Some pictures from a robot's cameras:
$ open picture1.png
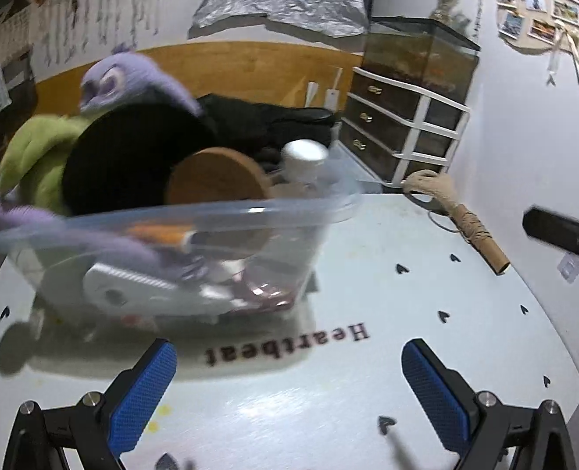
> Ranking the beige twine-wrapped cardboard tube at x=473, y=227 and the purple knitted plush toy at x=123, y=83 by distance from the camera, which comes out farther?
the beige twine-wrapped cardboard tube
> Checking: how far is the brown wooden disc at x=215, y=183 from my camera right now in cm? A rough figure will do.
19 cm
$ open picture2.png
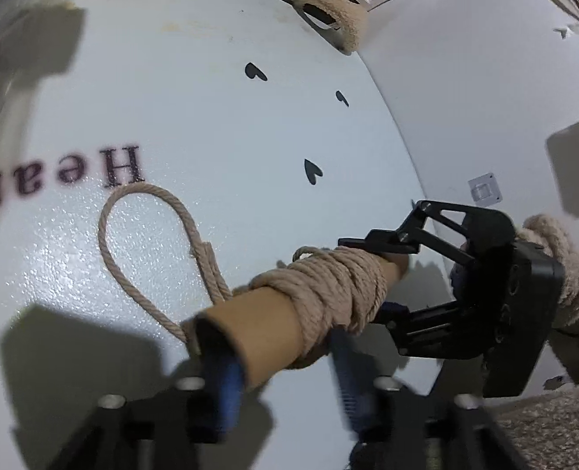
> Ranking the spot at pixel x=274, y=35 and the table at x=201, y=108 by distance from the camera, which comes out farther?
the spot at pixel x=274, y=35
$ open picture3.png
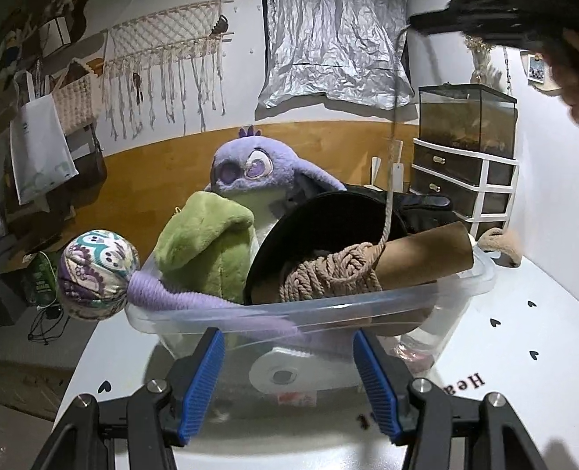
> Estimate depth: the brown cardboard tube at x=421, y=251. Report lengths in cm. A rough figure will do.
20 cm
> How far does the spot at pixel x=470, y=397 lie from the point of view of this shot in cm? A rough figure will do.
27 cm
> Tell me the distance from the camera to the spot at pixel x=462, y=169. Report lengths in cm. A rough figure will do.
63 cm
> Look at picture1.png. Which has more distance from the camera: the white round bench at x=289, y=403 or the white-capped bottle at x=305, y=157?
the white round bench
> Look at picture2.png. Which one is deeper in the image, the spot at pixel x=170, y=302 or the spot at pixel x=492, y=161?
the spot at pixel x=492, y=161
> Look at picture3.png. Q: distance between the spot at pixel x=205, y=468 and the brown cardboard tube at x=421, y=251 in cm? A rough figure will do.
34 cm
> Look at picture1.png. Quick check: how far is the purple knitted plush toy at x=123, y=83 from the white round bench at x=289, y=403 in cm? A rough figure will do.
41 cm
